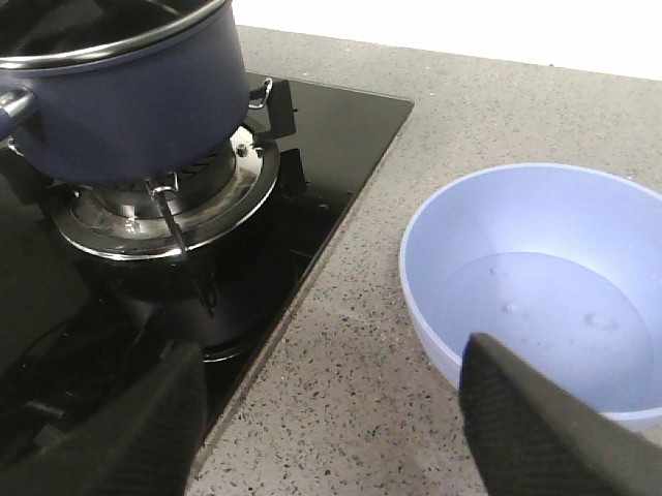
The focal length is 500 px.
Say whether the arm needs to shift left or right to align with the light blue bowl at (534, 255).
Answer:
right
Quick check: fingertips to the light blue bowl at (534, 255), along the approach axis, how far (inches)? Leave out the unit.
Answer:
7.5
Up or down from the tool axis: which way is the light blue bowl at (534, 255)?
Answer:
down
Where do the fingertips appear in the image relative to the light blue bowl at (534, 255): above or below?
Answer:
below
